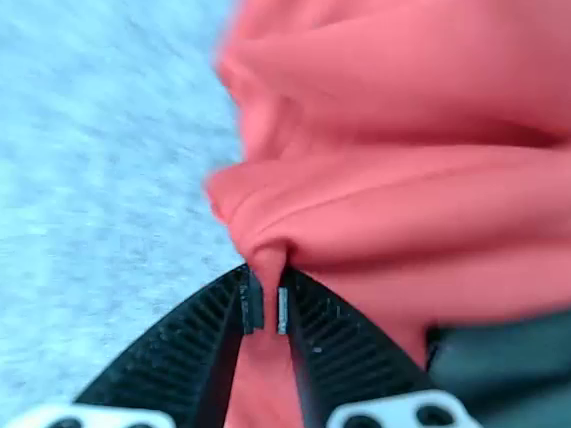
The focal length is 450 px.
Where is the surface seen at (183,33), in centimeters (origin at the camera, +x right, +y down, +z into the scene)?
(-4.5, -8.1, 20.1)

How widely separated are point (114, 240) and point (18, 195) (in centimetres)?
4.8

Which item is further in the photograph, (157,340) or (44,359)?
(44,359)

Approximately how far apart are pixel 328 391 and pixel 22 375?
0.196 metres

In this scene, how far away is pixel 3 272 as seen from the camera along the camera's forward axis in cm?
21.1

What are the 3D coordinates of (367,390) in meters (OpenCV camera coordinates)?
(0.015, 0.032, 0.083)

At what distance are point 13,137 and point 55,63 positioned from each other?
0.127 ft

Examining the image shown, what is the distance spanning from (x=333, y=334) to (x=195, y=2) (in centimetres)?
16.5

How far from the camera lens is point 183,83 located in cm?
20.4

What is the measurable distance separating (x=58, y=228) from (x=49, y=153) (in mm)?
34

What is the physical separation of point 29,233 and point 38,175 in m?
0.027

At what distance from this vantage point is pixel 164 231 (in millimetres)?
212

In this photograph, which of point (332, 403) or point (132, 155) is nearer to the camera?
point (332, 403)

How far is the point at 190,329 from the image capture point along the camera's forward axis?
0.101m

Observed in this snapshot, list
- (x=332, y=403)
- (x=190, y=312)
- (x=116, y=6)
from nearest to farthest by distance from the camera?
1. (x=332, y=403)
2. (x=190, y=312)
3. (x=116, y=6)

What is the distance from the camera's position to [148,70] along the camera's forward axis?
0.203m

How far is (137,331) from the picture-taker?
8.58 inches

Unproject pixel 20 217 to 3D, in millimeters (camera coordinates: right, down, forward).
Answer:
(-121, 2, 209)

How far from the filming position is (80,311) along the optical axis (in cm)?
21.5

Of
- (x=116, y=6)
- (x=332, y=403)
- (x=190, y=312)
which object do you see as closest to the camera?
(x=332, y=403)

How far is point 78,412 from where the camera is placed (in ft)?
0.246

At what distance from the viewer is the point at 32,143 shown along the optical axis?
20.6 centimetres

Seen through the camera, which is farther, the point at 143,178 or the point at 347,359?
the point at 143,178
